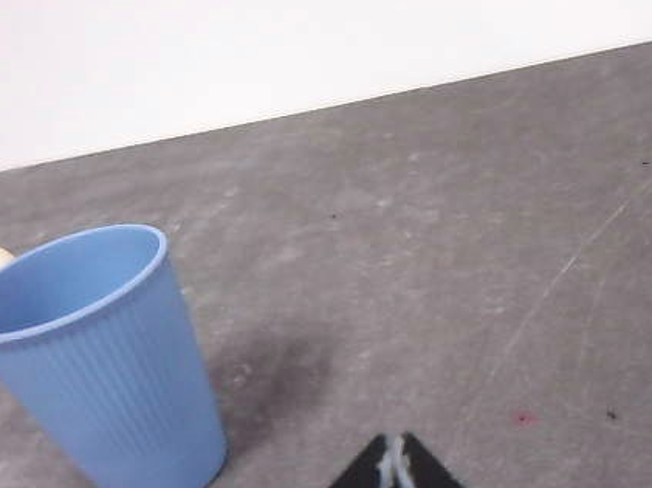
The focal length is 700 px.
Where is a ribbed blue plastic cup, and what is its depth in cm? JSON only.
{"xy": [81, 326], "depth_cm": 24.2}
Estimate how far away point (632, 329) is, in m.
0.33
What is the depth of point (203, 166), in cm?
67.3
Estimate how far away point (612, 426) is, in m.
0.28
